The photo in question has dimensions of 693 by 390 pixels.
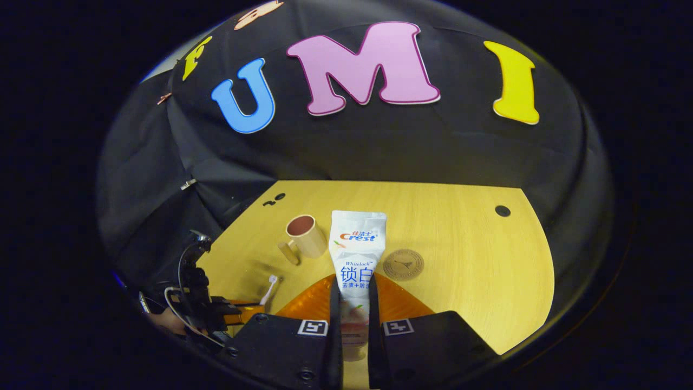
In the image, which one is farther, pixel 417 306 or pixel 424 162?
pixel 424 162

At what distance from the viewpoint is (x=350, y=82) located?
350 mm

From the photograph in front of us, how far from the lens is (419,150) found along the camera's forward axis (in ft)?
1.551

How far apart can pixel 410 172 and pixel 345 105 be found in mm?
320

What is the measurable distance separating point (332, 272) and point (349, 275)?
0.287 meters

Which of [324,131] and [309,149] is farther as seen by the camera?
[309,149]

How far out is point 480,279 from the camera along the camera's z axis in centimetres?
24.9

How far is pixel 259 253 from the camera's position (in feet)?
1.521

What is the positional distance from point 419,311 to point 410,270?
0.978 ft

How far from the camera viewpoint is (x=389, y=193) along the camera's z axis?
59.5 cm

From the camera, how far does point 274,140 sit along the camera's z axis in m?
0.586

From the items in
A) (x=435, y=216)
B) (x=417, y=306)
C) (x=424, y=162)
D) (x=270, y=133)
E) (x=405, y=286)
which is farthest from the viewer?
(x=270, y=133)

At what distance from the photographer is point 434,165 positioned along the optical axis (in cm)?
49.7

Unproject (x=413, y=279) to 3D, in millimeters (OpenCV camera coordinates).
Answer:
(139, 190, 314)

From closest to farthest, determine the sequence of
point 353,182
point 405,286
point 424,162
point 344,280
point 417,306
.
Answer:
point 417,306, point 344,280, point 405,286, point 424,162, point 353,182

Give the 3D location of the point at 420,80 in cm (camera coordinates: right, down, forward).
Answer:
(17.7, -32.4, 29.8)

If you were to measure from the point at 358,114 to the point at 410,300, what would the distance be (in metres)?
0.481

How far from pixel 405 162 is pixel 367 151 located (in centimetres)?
12.9

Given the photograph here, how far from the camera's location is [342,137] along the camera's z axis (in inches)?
20.15

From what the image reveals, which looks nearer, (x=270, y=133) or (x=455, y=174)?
(x=455, y=174)

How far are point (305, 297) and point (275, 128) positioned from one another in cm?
61.2

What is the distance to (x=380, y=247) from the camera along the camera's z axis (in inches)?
5.05

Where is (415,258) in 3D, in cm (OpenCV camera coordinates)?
(15.6, 15.2, 35.8)
